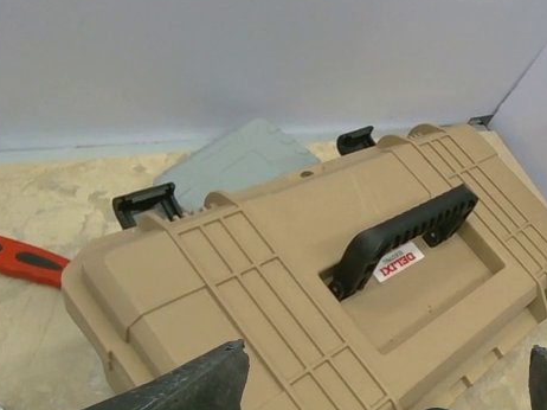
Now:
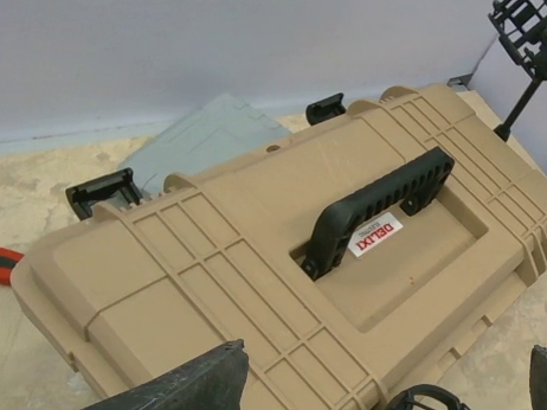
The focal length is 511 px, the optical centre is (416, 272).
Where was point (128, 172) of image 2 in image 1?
[171, 186]
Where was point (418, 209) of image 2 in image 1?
[439, 241]
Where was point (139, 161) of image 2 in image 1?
[174, 176]
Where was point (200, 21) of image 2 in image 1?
[244, 50]
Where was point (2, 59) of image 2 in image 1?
[61, 73]
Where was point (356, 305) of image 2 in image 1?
[377, 327]
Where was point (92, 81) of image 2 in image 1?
[138, 98]
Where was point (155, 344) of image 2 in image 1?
[191, 349]
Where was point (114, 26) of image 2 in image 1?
[165, 50]
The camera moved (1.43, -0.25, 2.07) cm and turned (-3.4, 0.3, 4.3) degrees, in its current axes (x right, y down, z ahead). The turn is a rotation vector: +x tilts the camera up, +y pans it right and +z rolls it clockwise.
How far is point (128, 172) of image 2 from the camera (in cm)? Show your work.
In image 1: (171, 186)
Lens distortion: small
Corrected for the turn = (171, 186) rotated by (3.4, -0.3, -4.3) degrees = (158, 173)
Parallax in x = 158 - 128 = 30 px
Pixels from centre = 158 - 416 = -258 px
Depth = (focal length * move right - pixels from centre * move ahead) / parallax = (511 * 1.43 - (-258) * 2.07) / 30 = (730.73 - (-534.06)) / 30 = 1264.79 / 30 = 42.2 cm
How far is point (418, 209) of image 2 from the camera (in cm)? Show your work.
In image 1: (439, 241)
Lens distortion: small
Corrected for the turn = (439, 241) rotated by (3.4, -0.3, -4.3) degrees = (433, 209)
Parallax in x = 433 - 418 = 15 px
Pixels from centre = 433 - 416 = 17 px
Depth = (focal length * move right - pixels from centre * move ahead) / parallax = (511 * 1.43 - 17 * 2.07) / 15 = (730.73 - 35.19) / 15 = 695.54 / 15 = 46.4 cm
